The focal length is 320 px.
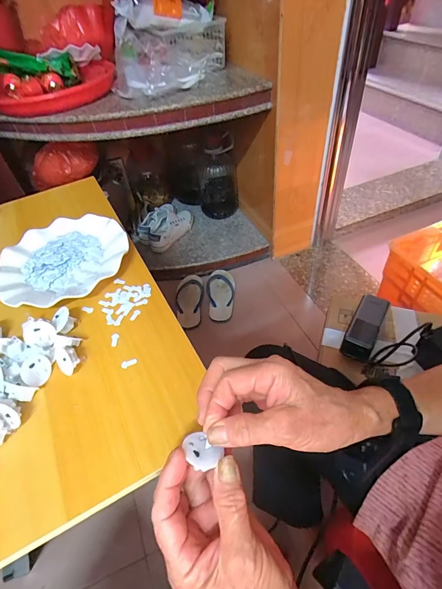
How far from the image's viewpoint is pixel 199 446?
0.828 feet

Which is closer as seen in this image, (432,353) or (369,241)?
(432,353)

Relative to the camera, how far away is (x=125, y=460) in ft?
0.94

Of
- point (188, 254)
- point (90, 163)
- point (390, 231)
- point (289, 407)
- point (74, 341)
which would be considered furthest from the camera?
point (390, 231)

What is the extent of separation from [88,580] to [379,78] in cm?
244.3

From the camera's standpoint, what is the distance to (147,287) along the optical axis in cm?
43.1

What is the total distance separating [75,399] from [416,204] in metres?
1.48

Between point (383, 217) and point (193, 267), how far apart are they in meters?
0.81

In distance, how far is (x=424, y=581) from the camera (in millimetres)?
311

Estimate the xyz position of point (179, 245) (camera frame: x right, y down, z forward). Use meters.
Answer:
(-0.164, -0.192, 1.269)

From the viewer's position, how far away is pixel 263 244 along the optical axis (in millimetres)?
1235

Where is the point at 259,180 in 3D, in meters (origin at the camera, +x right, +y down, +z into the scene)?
(0.148, -0.433, 1.222)

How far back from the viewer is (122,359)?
359 millimetres

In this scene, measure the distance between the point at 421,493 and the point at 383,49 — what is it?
2.19m

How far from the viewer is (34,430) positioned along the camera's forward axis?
31.2 cm

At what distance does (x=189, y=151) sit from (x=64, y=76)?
0.49 metres

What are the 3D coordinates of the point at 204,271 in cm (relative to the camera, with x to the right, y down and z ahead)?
(-6.4, -8.8, 121.8)

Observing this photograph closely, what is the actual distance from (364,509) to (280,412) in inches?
11.32

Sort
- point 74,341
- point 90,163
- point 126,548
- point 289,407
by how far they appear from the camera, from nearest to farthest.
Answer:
1. point 289,407
2. point 74,341
3. point 126,548
4. point 90,163

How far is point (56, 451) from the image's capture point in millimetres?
298

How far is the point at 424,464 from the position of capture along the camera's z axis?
15.34 inches

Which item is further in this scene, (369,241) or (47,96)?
(369,241)

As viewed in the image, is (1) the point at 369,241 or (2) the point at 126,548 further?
(1) the point at 369,241
